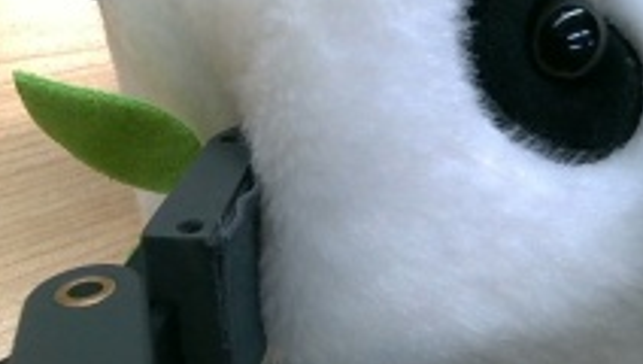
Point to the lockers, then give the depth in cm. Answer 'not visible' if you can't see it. not visible
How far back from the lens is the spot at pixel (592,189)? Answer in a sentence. The distance between the lens and the spot at pixel (592,189) is 7.3cm.
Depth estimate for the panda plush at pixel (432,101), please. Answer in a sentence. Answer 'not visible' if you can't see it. The panda plush at pixel (432,101) appears at a camera distance of 7.2cm.
